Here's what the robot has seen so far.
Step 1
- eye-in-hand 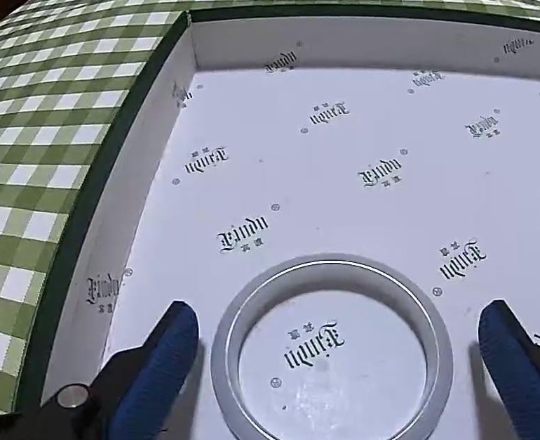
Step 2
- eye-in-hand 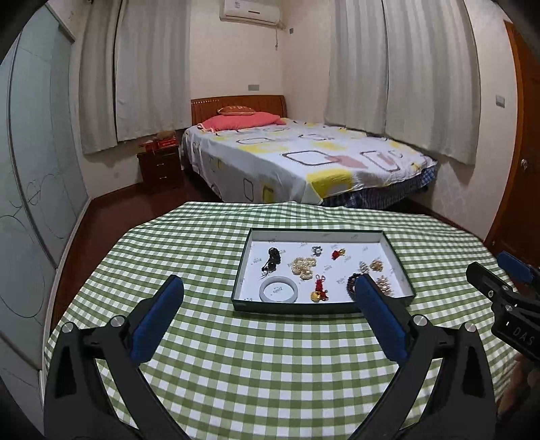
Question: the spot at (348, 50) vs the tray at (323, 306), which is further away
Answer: spot at (348, 50)

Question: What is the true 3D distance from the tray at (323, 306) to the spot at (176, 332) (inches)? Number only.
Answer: 9.7

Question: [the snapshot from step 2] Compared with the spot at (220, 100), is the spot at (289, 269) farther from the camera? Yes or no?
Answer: no

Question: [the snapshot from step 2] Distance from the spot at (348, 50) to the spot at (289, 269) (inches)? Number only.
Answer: 88.2

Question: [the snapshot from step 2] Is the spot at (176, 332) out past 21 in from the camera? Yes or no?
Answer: no

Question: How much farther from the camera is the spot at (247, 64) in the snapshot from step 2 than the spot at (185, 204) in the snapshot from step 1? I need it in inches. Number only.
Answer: 81.3

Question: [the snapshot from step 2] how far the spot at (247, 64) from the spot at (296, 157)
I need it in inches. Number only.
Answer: 89.8

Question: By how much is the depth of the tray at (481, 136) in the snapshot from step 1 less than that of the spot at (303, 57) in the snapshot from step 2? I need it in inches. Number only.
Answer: 76.4

